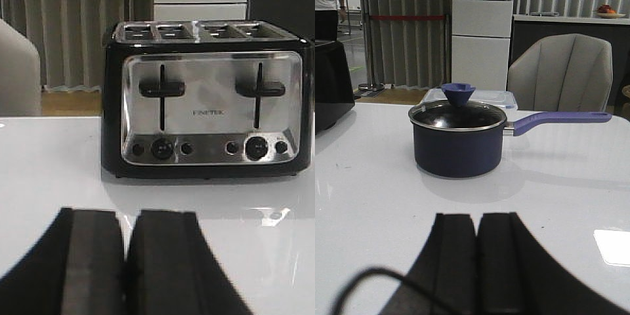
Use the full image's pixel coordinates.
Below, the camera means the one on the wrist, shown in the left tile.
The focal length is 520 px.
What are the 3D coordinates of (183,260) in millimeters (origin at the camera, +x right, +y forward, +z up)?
(5, 97, -19)

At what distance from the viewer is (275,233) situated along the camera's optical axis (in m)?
0.55

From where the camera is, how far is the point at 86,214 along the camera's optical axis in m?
0.11

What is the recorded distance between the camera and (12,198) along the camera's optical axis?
24.34 inches

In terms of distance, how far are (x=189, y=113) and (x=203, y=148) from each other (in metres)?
0.05

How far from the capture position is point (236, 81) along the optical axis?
0.62m

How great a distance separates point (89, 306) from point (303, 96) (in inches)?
23.28

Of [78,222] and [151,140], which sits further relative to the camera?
[151,140]

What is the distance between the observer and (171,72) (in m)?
0.61

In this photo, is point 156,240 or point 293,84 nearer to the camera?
point 156,240

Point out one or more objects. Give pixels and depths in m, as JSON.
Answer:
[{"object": "toaster", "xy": [207, 100], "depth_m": 0.625}]

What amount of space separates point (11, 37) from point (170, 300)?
166.2 cm

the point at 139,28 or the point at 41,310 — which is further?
the point at 139,28

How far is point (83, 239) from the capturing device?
104 millimetres

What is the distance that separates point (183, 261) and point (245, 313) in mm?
17

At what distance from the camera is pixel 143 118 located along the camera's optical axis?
2.059 ft

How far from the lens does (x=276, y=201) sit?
0.62m

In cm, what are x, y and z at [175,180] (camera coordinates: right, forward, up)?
(2.3, 66.6, -3.0)
